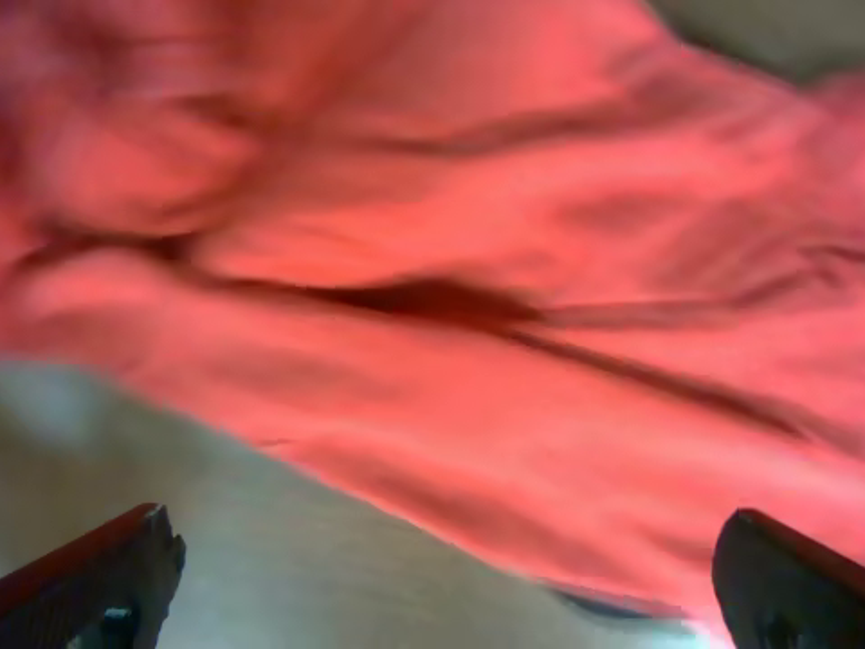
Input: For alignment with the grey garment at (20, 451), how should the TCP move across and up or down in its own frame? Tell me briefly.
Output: You'd move 208 mm left and 104 mm down.
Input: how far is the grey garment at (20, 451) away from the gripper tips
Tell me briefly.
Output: Something like 281 mm.
